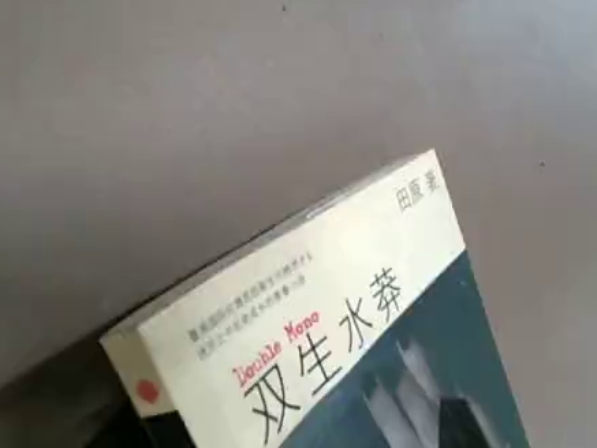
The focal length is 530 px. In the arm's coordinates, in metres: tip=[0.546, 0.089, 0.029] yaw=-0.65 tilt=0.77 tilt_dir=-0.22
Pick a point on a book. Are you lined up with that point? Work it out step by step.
Book: pixel (340, 354)
Spot straight below the gripper: (301, 408)
Offset right in the picture ~ 0.016 m
Offset up in the picture ~ 0.015 m
Picture right, in the arm's axes = (cos(yaw), sin(yaw)) = (cos(-0.65), sin(-0.65)) = (0.796, -0.605)
Picture up, in the arm's axes = (-sin(yaw), cos(yaw)) = (0.605, 0.796)
Move = offset right * picture right + offset up * picture up = 0.016 * (0.796, -0.605) + 0.015 * (0.605, 0.796) = (0.022, 0.002) m
Target = tip + move = (0.546, 0.089) + (0.022, 0.002) = (0.568, 0.091) m
Distance to move = sqrt(0.022**2 + 0.002**2) = 0.022 m
Lined up (within 0.02 m)? 0.022 >= 0.02, so no
